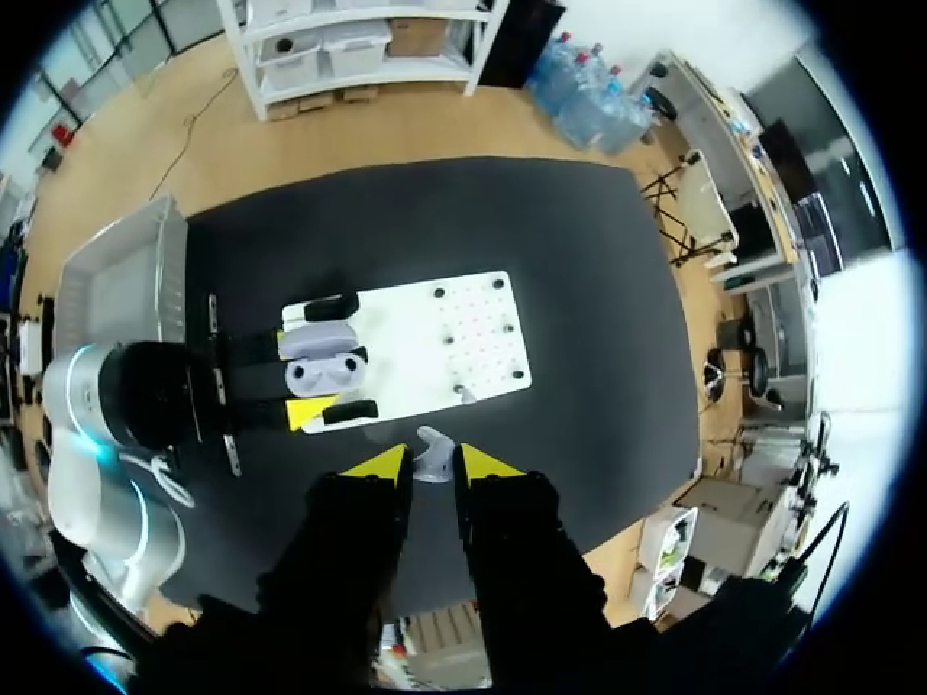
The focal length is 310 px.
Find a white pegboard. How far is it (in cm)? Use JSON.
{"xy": [442, 340], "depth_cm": 37.4}
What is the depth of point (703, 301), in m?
1.449
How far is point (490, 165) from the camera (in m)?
0.426
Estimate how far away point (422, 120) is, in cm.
124.3
